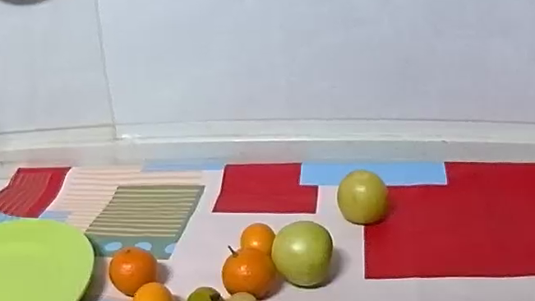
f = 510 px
Input: How far into the scene is the large green fruit seen at x=302, y=245, counting from the camera? Reply in plain English.
Output: Estimated at 38 cm.
Input: How much jaw opening does the large green fruit seen at x=302, y=245 require? Reply in plain English.
Output: Roughly 5 cm.
